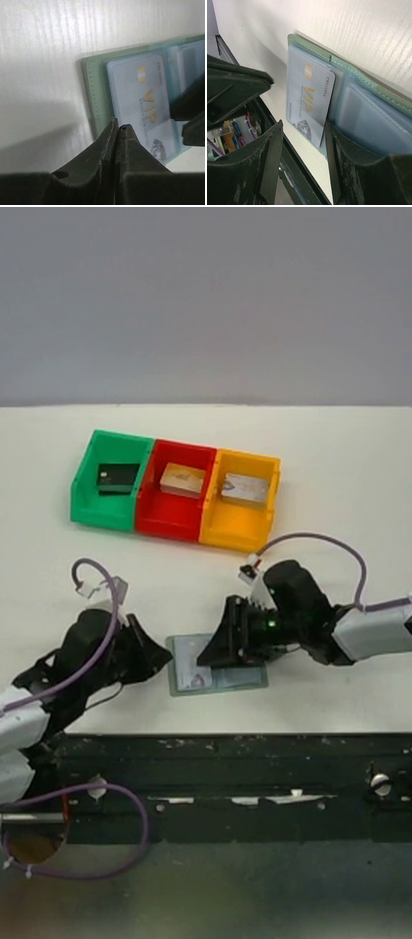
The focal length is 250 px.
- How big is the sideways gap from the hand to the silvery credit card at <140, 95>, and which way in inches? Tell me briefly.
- 0.5 in to the right, approximately.
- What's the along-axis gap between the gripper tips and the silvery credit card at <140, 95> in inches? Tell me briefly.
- 1.7 in ahead.
